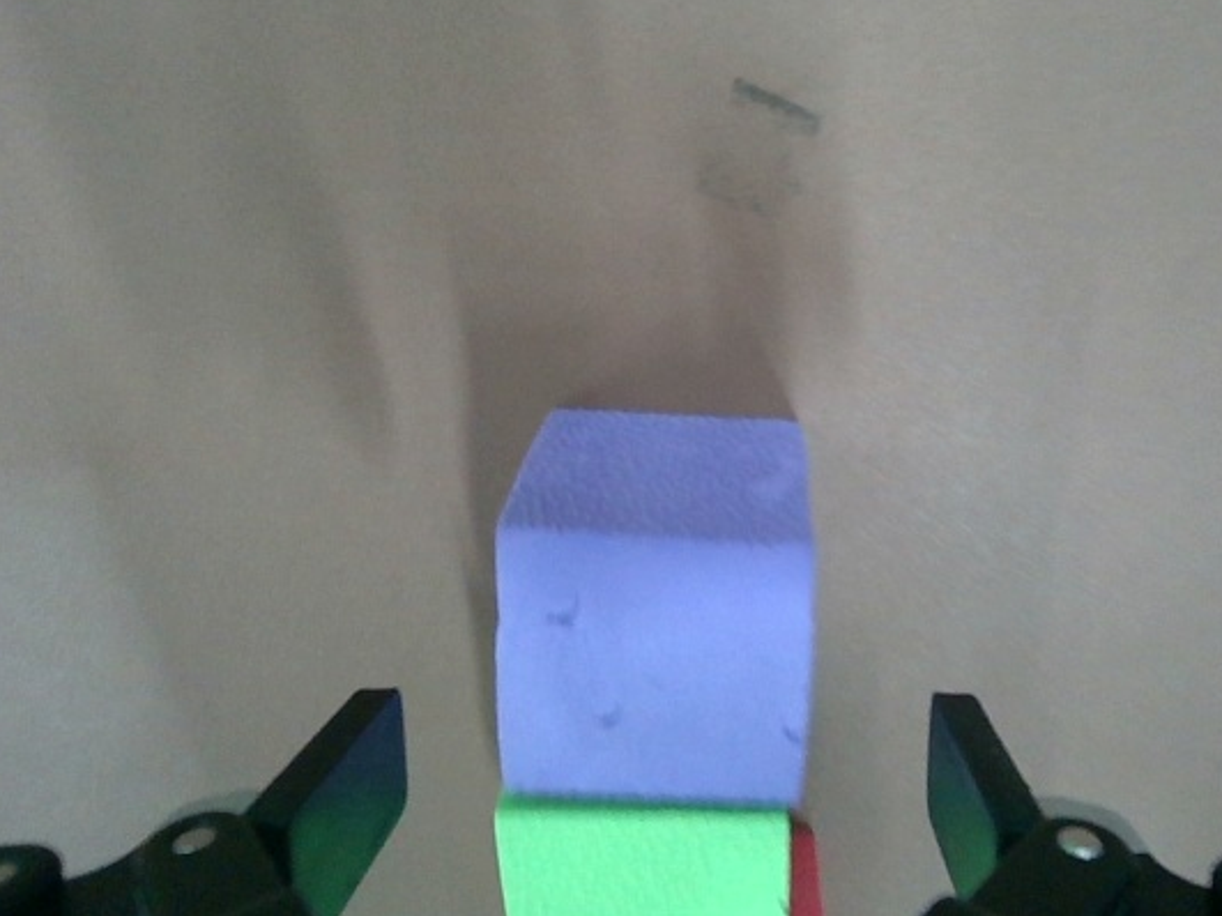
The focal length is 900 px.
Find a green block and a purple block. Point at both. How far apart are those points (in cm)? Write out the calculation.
Green block: pixel (601, 878), depth ≈ 17.9 cm
Purple block: pixel (657, 530), depth ≈ 16.0 cm
Difference in the image plane ≈ 7.4 cm
Depth difference = 17.9 - 16.0 = 1.9 cm
Distance = √(difference in the image plane² + depth difference²) = √(7.4² + 1.9²) = 7.6 cm
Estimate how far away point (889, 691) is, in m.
0.238
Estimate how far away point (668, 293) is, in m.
0.201
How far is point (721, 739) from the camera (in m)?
0.170
